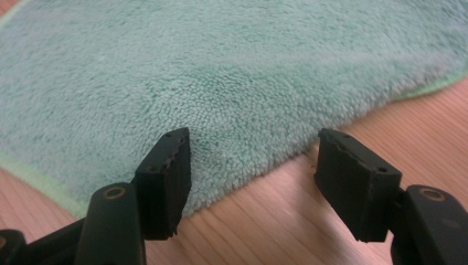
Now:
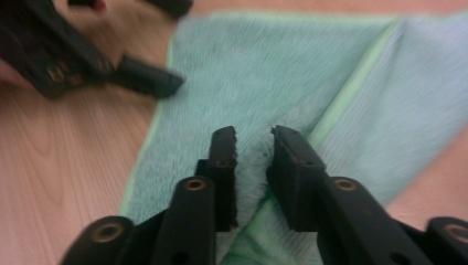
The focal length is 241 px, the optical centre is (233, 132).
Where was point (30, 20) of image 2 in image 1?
moved
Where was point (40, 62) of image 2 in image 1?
moved
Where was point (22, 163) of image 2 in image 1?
out of view
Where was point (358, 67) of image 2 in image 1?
out of view
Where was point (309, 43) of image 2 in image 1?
out of view
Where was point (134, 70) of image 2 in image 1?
moved
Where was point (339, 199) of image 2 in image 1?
on the gripper
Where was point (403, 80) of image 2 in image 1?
out of view
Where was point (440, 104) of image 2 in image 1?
out of view
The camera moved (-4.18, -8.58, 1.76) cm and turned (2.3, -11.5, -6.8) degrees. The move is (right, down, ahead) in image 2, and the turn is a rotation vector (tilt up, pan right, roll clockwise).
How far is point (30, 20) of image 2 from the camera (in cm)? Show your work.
In image 1: it moved, so can't triangulate
Depth ≈ 11.6 cm
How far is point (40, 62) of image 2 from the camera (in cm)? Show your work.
In image 1: it moved, so can't triangulate
Depth ≈ 11.2 cm
